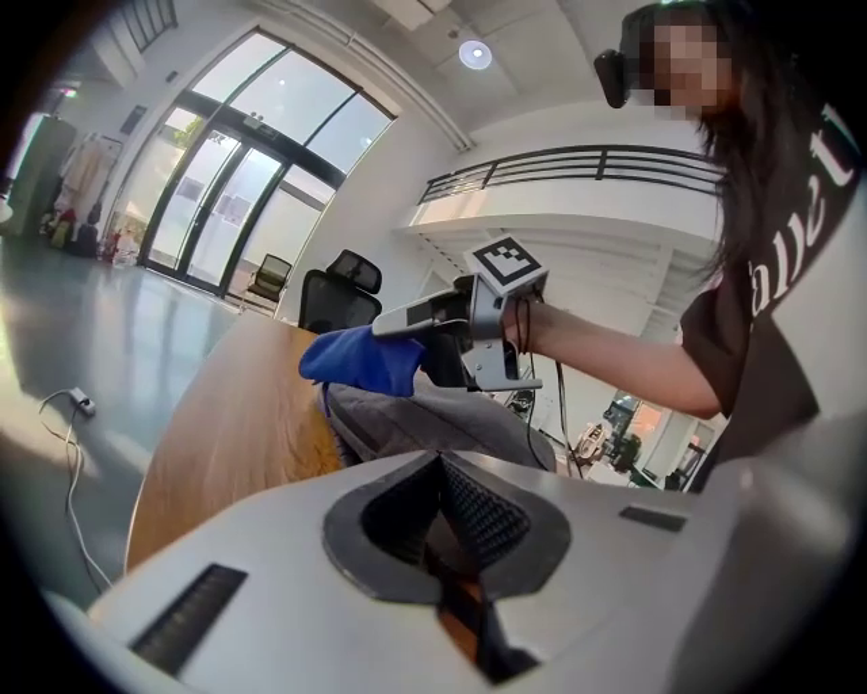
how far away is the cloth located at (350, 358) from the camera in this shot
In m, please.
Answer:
around 0.220 metres
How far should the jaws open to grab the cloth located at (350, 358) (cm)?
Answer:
around 7.0 centimetres
